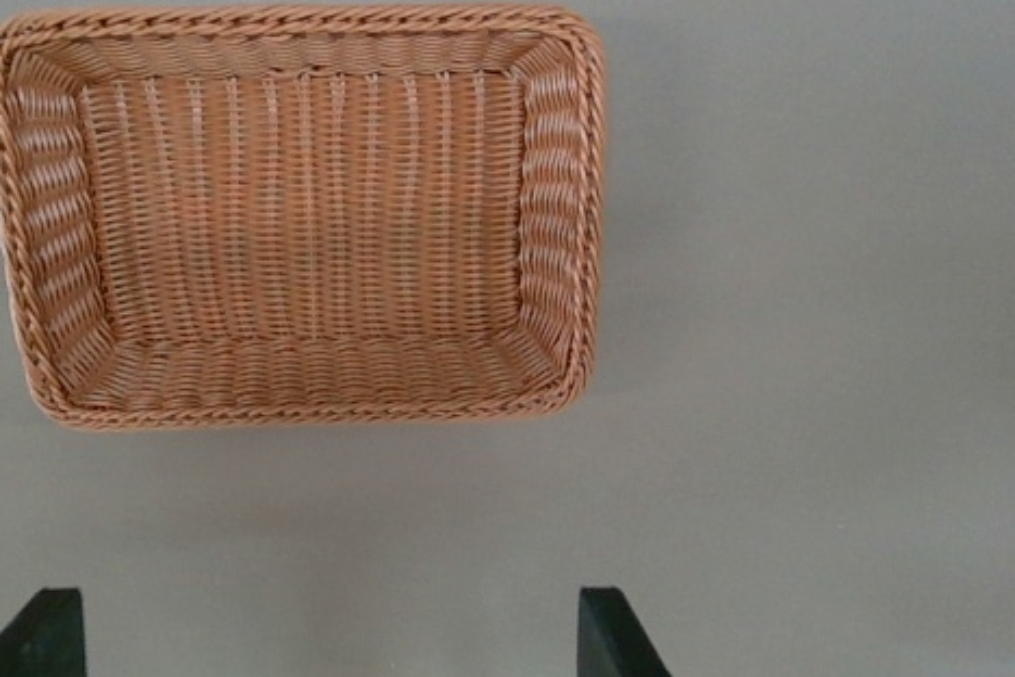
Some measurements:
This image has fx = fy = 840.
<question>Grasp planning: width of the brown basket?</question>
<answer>Around 241 millimetres, I'd say.</answer>
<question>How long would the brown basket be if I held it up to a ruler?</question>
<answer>Maybe 343 millimetres.</answer>
